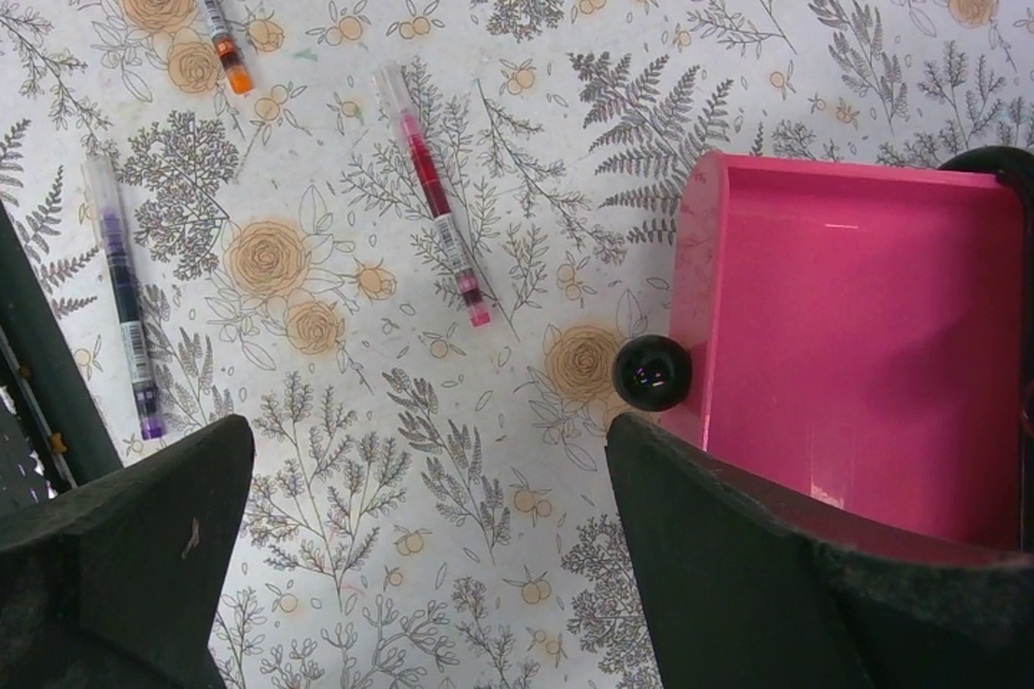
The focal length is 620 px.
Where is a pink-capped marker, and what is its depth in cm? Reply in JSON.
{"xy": [389, 79], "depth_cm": 31.7}
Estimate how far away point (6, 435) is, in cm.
30.3
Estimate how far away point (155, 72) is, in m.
0.314
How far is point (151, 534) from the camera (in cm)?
9.6
